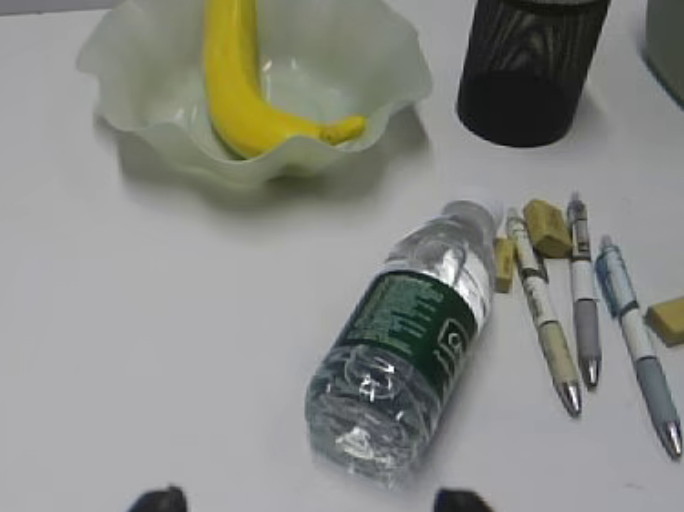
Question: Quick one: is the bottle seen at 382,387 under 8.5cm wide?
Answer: Yes.

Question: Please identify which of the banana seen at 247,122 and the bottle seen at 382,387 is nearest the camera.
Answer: The bottle.

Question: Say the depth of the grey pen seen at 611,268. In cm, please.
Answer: 49.6cm.

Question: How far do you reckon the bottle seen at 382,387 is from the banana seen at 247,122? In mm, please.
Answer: 224mm.

